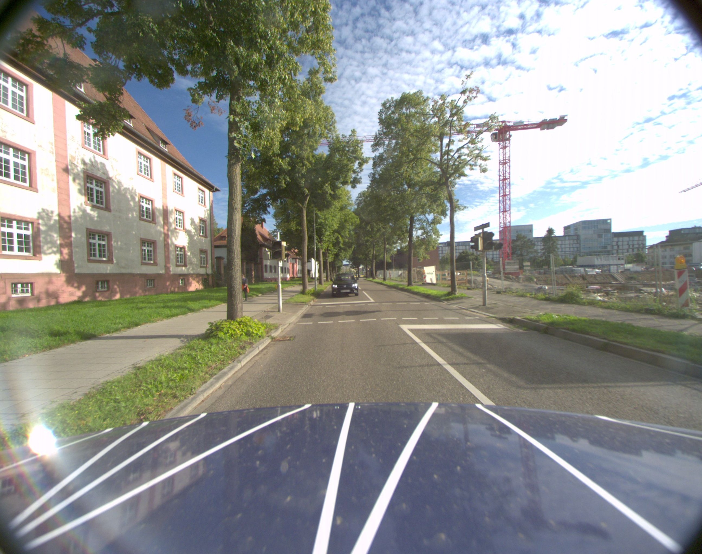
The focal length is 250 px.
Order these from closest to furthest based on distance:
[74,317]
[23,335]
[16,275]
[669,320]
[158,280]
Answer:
[23,335]
[669,320]
[74,317]
[16,275]
[158,280]

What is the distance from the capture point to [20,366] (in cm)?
456

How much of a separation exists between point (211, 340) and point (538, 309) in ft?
35.0

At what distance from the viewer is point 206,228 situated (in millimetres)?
26994

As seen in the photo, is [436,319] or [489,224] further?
[489,224]

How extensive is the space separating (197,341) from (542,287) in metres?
49.3

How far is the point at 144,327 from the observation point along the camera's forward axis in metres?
7.57

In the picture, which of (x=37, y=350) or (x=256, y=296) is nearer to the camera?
(x=37, y=350)

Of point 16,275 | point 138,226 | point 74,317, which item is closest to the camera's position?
point 74,317

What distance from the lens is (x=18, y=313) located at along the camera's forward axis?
389 inches

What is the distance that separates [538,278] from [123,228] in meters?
85.0

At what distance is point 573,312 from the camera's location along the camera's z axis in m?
8.48

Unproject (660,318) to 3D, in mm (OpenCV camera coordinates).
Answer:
(8559, 1074, 6842)

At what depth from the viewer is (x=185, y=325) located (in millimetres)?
8093

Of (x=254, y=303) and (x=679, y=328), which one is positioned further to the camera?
(x=254, y=303)

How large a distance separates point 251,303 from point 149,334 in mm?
6793

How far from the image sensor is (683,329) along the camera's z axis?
5885mm

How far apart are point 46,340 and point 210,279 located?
77.3ft

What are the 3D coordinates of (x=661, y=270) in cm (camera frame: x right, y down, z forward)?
(879, -27, 702)

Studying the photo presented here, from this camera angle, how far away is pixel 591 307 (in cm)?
894

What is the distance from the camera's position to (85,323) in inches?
292

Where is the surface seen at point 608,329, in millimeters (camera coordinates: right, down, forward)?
(6175, 1212, 5952)

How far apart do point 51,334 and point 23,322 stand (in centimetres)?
292
